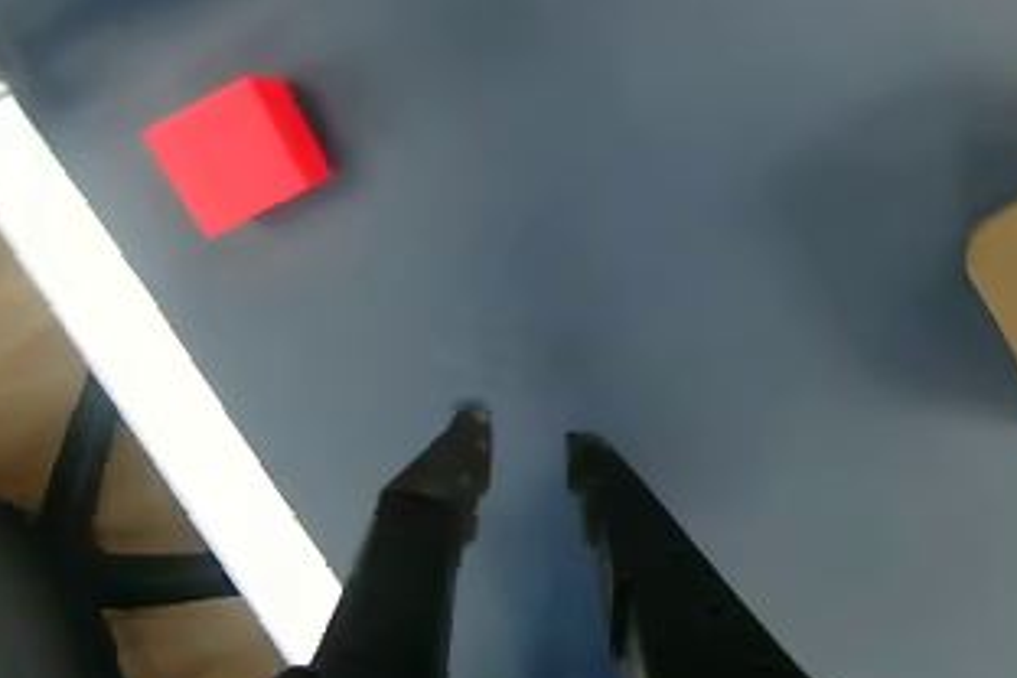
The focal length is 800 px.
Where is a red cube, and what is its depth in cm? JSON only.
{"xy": [236, 154], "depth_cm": 19.1}
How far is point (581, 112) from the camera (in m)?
0.205
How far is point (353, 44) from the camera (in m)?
0.203
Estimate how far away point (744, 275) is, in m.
0.212
